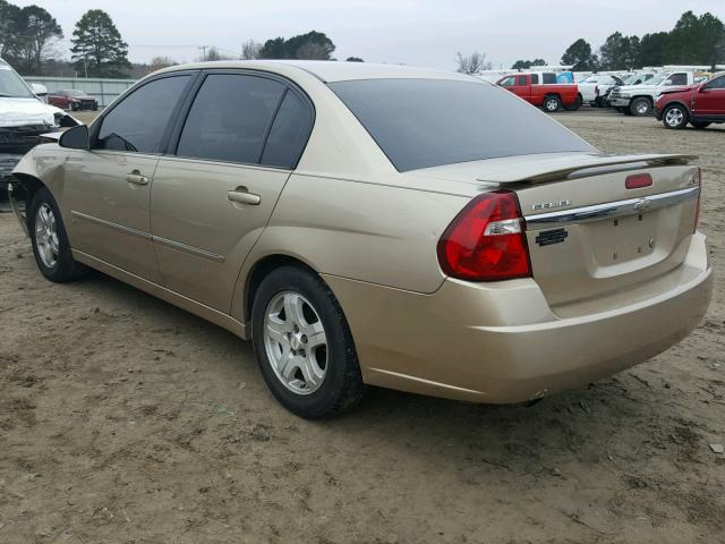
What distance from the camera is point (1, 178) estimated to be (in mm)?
8547

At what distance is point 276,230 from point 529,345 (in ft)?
4.20

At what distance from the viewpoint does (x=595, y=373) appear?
271 cm

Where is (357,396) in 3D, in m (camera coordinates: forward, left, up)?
(3.11, 0.02, -0.55)

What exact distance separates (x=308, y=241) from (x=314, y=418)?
838mm

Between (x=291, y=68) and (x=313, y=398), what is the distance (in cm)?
165

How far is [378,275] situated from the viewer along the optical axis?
2.73 meters

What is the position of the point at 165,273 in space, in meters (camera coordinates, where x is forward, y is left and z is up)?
(4.07, 1.14, -0.01)

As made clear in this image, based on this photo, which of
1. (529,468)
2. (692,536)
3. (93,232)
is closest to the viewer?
(692,536)

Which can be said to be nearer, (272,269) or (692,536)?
(692,536)

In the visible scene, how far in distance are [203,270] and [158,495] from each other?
1334 mm

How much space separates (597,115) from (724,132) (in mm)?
11126

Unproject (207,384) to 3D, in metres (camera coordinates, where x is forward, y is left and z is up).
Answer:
(3.71, 0.82, -0.59)

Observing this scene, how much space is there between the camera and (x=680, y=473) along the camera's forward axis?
2.88 meters

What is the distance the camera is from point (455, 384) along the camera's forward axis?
2.65 m

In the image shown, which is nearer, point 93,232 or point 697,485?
point 697,485

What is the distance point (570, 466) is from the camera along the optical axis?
2945 mm

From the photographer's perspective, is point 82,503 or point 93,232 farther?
point 93,232

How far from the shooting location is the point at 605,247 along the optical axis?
276 centimetres

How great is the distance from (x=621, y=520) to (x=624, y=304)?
2.67ft

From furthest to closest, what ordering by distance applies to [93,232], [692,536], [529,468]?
[93,232], [529,468], [692,536]

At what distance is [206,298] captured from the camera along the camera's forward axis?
3793 mm

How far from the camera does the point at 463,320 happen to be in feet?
8.26
